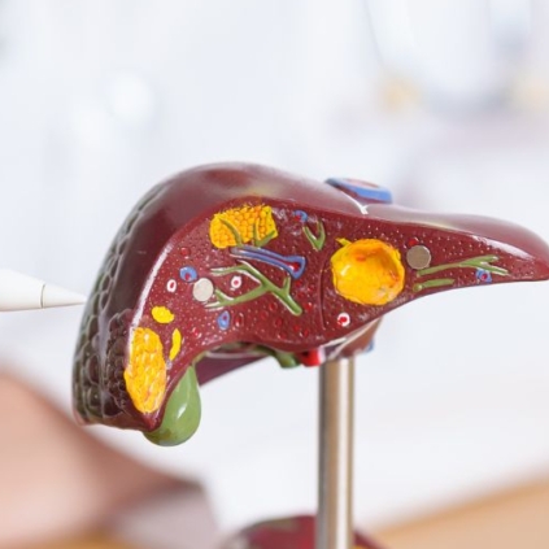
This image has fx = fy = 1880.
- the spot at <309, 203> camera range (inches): 14
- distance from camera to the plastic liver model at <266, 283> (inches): 14
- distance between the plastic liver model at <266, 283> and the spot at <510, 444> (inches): 10
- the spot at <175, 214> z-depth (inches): 14
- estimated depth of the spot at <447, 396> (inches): 24
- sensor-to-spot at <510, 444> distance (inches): 23
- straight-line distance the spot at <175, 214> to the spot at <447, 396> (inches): 11
